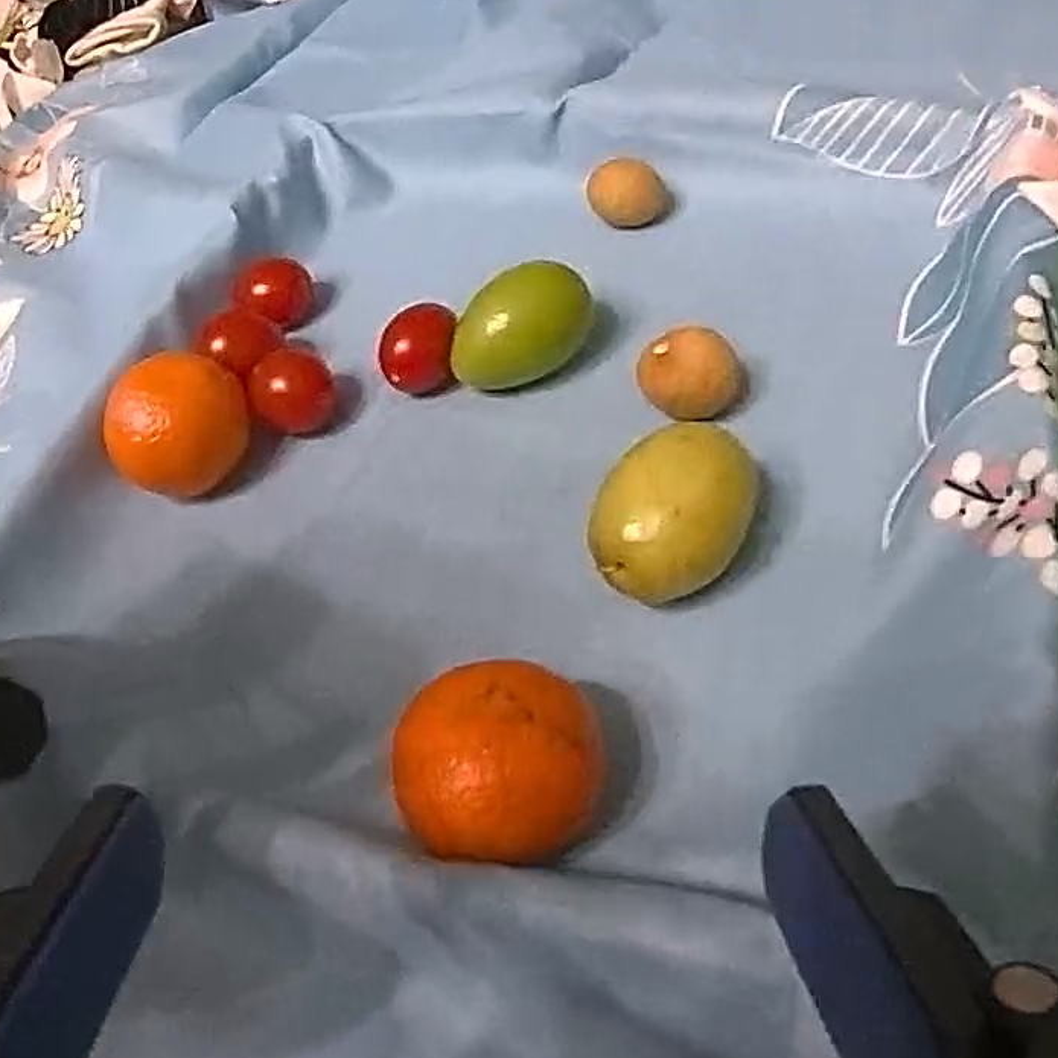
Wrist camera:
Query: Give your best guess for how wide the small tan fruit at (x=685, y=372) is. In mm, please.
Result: 27 mm
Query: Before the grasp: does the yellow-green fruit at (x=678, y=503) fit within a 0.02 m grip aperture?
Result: no
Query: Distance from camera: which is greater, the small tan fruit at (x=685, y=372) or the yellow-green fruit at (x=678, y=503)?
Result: the small tan fruit
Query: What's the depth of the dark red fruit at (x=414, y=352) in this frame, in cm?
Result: 27.6 cm
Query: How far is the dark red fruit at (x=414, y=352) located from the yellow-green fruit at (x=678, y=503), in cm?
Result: 11.0 cm
